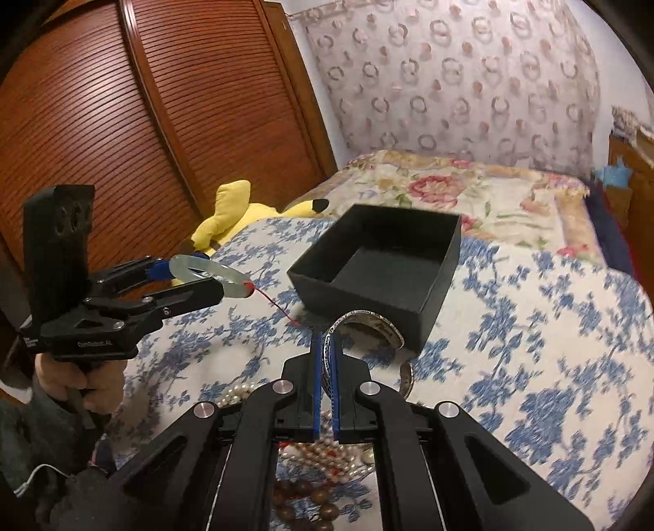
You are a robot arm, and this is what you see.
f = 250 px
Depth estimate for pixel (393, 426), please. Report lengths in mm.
Pixel (393, 426) sits about 61mm away.
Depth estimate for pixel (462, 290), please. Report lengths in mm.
Pixel (462, 290) sits about 221mm away.
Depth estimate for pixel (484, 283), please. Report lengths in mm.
Pixel (484, 283) sits about 217mm away.
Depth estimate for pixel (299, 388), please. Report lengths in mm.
Pixel (299, 388) sits about 80mm away.
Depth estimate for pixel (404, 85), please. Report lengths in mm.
Pixel (404, 85) sits about 1463mm away.
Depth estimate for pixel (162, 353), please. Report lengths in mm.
Pixel (162, 353) sits about 282mm away.
